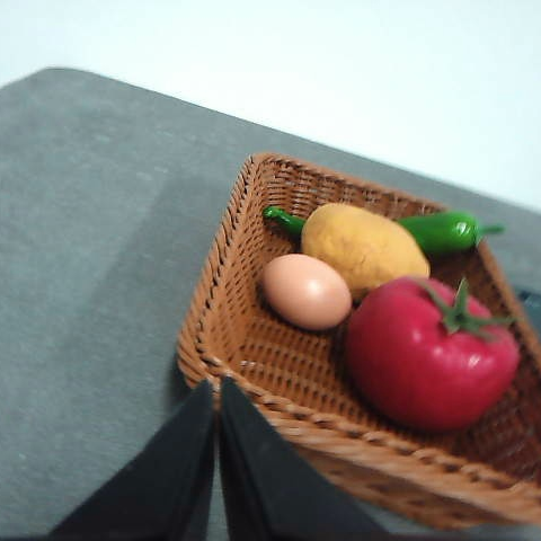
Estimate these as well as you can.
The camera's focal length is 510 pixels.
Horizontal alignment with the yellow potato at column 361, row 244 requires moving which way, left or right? Right
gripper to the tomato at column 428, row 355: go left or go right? Right
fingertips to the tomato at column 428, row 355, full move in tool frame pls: 10.0 centimeters to the right; 5.3 centimeters down; 11.2 centimeters forward
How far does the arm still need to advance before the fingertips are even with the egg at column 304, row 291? 18.1 centimeters
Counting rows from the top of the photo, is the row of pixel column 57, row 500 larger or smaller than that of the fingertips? Larger
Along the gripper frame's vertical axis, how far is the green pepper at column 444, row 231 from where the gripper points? 3.6 centimeters down
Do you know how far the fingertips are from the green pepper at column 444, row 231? 31.8 centimeters
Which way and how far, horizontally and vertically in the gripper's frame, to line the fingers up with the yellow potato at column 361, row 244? 9.4 centimeters to the right; 3.1 centimeters down
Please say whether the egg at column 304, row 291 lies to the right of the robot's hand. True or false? True
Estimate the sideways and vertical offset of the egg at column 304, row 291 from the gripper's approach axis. 5.2 centimeters to the right; 4.9 centimeters down
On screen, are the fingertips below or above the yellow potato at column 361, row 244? Below
